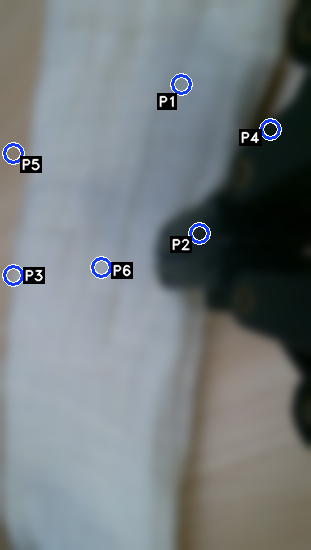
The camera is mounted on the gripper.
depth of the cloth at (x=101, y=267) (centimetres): 11.8
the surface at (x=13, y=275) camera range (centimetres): 14.6
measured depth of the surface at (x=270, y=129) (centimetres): 6.1
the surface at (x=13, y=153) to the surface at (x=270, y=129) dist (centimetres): 12.2
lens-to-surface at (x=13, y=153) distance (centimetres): 15.1
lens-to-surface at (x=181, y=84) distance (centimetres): 9.8
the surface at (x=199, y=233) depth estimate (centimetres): 7.8
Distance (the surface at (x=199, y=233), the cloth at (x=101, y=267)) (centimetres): 4.9
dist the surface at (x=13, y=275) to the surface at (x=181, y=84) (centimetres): 9.6
